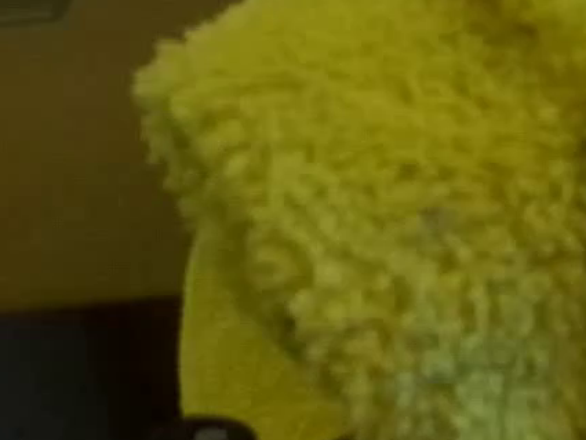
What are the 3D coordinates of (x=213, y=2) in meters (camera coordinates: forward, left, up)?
(0.380, 0.029, 0.080)

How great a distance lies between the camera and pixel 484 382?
0.106 m

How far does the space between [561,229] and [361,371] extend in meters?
0.026

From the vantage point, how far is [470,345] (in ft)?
0.345

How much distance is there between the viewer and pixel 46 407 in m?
0.415

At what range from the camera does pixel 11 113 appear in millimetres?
326

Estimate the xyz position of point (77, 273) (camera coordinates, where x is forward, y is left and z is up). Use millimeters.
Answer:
(244, 51, -13)

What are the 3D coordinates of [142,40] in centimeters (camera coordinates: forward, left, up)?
(35.9, 5.2, 6.2)

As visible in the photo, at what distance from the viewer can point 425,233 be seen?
10.8 centimetres

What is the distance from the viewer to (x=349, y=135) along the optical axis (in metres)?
0.113

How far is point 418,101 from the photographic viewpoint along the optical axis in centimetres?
11.4

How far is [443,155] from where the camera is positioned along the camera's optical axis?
0.363 ft

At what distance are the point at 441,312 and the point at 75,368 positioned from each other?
362mm

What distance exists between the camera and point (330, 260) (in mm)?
107
